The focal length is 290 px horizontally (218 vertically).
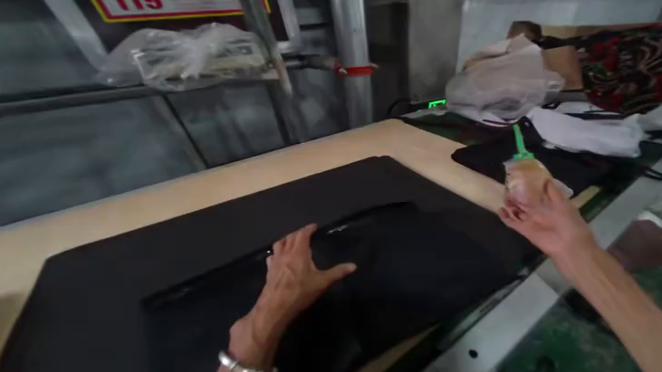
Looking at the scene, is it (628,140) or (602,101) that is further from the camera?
(602,101)

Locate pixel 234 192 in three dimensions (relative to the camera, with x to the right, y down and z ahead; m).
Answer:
(-0.189, 0.011, 0.631)

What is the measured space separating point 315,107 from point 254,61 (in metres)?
1.01

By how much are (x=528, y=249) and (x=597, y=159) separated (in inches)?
14.36

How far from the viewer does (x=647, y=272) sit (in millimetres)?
943

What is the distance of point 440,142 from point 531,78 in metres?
0.36

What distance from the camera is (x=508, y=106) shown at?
2.573 ft

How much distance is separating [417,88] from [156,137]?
116.2 cm

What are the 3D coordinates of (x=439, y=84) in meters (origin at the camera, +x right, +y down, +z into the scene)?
(0.455, -0.572, 1.111)

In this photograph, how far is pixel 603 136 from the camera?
51.8cm

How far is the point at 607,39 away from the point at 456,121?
448 mm

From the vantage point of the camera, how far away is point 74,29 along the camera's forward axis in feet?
2.85

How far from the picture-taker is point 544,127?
626 mm

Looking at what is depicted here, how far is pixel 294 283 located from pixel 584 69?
924 mm

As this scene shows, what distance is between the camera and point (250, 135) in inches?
68.39

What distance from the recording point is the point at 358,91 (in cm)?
107.3

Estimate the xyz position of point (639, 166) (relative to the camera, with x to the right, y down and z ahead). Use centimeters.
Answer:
(61.8, -4.6, 49.9)

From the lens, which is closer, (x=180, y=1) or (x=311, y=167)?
(x=311, y=167)

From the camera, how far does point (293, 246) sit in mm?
414

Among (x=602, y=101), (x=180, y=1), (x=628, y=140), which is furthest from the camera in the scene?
(x=180, y=1)

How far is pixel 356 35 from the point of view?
35.67 inches

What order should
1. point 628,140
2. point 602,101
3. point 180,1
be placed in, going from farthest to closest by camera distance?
point 180,1 → point 602,101 → point 628,140
